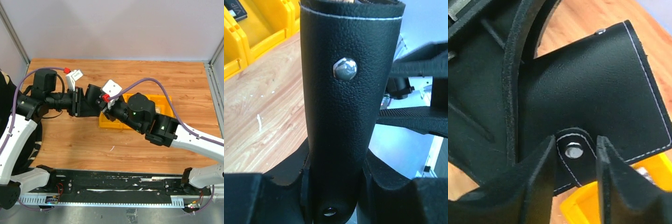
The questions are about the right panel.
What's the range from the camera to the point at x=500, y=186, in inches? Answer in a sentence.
The point at x=500, y=186 sits 3 inches from the camera.
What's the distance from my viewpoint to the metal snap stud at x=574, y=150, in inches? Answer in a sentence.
The metal snap stud at x=574, y=150 appears at a camera distance of 6 inches.
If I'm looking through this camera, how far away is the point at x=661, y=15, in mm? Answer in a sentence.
The point at x=661, y=15 lies at roughly 732 millimetres from the camera.
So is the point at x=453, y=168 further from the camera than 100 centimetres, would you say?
nope
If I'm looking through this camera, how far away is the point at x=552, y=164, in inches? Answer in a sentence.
From the viewpoint of this photo, the point at x=552, y=164 is 5 inches away.
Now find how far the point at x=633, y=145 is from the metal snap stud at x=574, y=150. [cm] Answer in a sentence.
Taking depth into account, the metal snap stud at x=574, y=150 and the point at x=633, y=145 are 3 centimetres apart.
